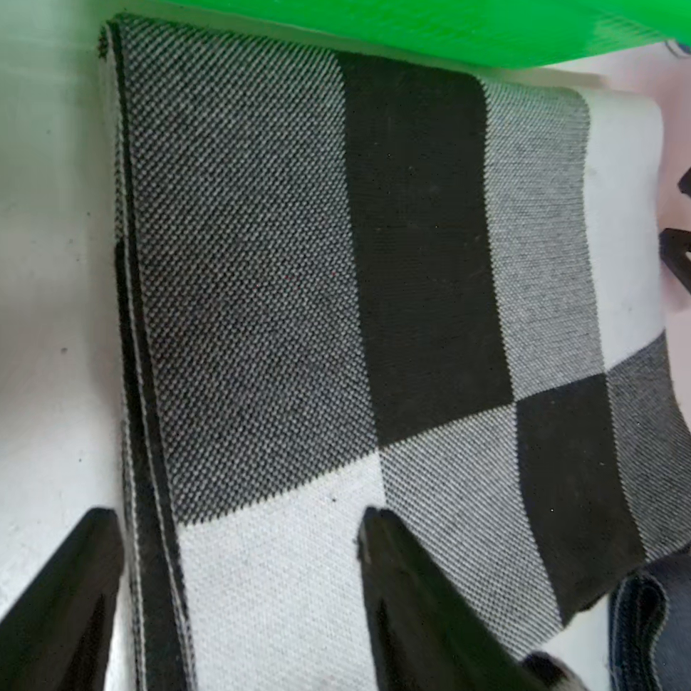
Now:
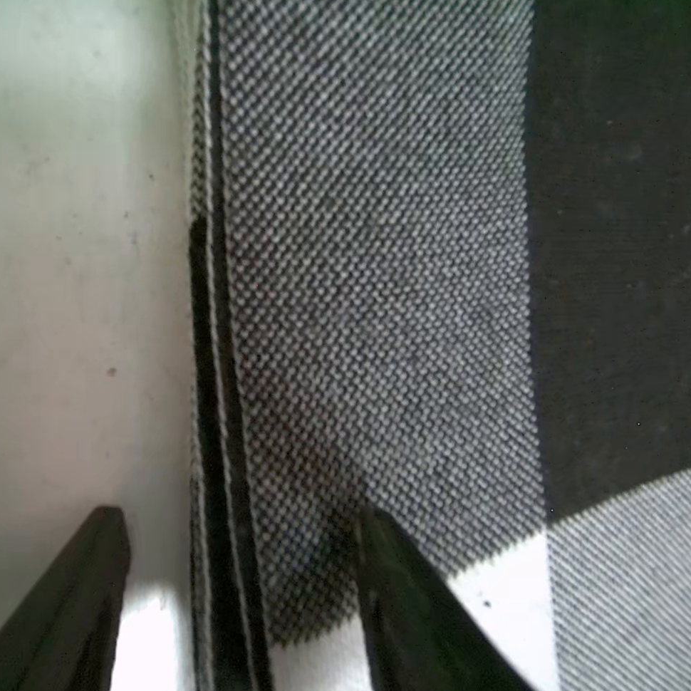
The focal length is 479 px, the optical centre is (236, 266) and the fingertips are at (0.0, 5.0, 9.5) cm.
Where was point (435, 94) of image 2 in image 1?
[279, 155]
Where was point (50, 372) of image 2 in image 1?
[19, 350]
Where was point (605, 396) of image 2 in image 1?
[420, 357]
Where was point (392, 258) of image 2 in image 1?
[253, 263]
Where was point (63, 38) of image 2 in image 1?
[24, 122]
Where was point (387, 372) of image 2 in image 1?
[254, 340]
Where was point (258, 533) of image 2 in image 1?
[165, 447]
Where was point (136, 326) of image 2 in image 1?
[80, 316]
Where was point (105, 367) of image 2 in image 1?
[59, 347]
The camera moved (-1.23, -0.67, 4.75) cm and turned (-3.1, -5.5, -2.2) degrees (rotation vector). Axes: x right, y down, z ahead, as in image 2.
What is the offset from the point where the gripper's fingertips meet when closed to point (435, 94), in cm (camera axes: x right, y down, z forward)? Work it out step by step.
In image 1: (279, 155)
Lens distortion: small
With the camera's turn undone = (279, 155) rotated by (3.1, 5.5, 2.2) degrees = (332, 128)
Shift in x = 332 - 435 = -103 px
Pixels from centre = 332 - 236 = 96 px
Depth = (focal length × move right - pixels from centre × move ahead) / shift = (479 × (-1.23) - 96 × 4.75) / (-103) = (-589.17 - 456) / (-103) = -1045.17 / (-103) = 10.1 cm
Right of the camera ≈ 4.2 cm
Down from the camera ≈ -3.4 cm
From the fingertips = (right, down, depth) - fingertips = (4.2, -3.4, 10.1) - (0.0, 5.0, 9.5) = (4.2, -8.4, 0.6) cm
Between the fingers? no
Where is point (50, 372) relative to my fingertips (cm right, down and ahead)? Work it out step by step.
In image 1: (19, 350)
Lens distortion: small
With the camera's turn undone = (19, 350) rotated by (3.1, 5.5, 2.2) degrees = (71, 314)
Shift in y = 314 - 372 = -58 px
Pixels from centre = 314 - 266 = 48 px
Depth = (focal length × move down - pixels from centre × move ahead) / shift = (479 × (-0.67) - 48 × 4.75) / (-58) = (-320.93 - 228) / (-58) = -548.93 / (-58) = 9.5 cm
Right of the camera = (x - centre x) × depth / focal length = (50 - 236) × 9.5 / 479 = -3.7 cm
Down from the camera = (y - centre y) × depth / focal length = (372 - 266) × 9.5 / 479 = 2.1 cm
From the fingertips = (right, down, depth) - fingertips = (-3.7, 2.1, 9.5) - (0.0, 5.0, 9.5) = (-3.7, -2.9, 0.0) cm
Between the fingers? no
